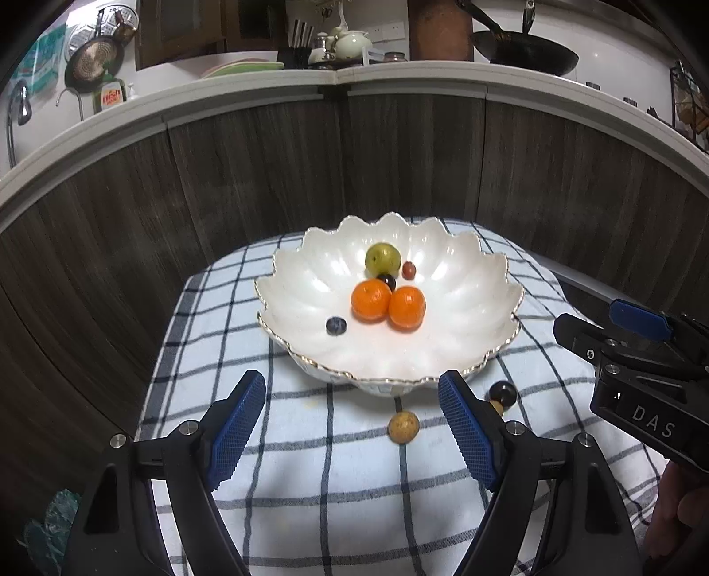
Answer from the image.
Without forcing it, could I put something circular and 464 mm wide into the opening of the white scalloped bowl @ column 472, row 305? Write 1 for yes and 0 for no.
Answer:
0
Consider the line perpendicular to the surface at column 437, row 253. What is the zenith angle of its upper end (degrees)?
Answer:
approx. 50°
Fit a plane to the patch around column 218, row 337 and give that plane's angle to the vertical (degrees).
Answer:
approx. 90°
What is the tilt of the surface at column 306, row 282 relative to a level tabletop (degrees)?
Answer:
approx. 47°
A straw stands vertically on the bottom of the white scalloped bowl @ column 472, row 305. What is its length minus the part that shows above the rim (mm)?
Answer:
approx. 62 mm
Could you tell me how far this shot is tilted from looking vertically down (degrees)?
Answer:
approx. 52°
